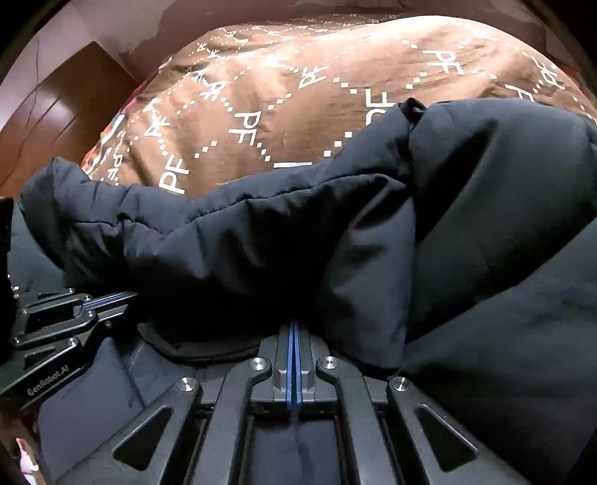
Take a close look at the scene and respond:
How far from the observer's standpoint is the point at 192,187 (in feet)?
0.476

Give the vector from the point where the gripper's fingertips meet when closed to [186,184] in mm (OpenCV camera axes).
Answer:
(-79, -91, 17)

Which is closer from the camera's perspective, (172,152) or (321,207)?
(321,207)

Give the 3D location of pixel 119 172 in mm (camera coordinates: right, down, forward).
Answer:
(-169, -84, 161)

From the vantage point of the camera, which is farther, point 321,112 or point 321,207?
point 321,112

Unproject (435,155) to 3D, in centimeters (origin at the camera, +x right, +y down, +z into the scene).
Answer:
(5.0, -3.7, 6.4)

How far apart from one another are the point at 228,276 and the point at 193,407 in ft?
0.187

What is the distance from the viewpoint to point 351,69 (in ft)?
0.382

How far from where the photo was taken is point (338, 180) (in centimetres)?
7.8

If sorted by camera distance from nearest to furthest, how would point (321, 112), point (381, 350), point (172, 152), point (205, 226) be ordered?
point (381, 350) < point (205, 226) < point (321, 112) < point (172, 152)

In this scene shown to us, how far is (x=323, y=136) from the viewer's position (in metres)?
0.120

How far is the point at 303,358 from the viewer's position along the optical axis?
7.8 centimetres

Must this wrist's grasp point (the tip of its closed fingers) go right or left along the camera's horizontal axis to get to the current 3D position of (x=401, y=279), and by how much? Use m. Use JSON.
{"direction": "right", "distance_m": 0.036}

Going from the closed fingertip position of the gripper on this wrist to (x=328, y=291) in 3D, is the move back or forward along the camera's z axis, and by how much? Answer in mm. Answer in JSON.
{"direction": "back", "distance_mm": 43}

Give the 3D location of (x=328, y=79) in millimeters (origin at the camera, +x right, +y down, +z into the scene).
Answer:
(24, -127, 124)

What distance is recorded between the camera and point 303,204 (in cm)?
8.1

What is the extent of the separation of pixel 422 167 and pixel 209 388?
0.107m

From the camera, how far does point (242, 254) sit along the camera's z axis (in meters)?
0.094

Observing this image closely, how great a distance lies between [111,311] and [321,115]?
0.605 ft

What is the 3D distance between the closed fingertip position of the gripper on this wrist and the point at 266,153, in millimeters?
105

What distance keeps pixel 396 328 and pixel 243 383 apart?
0.180ft

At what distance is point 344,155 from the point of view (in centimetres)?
8.3

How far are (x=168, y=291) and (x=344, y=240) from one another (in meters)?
0.091

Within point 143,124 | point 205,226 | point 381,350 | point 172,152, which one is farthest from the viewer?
point 143,124

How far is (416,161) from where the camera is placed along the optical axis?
0.071 m

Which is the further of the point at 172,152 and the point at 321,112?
the point at 172,152
